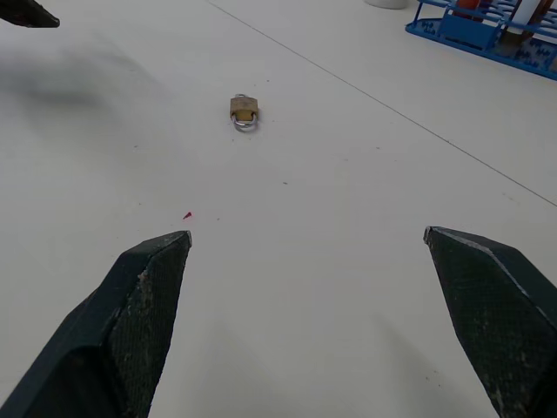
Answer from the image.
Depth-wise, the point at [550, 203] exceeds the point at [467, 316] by 7 inches.
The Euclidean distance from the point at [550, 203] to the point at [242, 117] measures 10 inches.
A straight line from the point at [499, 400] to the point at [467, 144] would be 11 inches long.
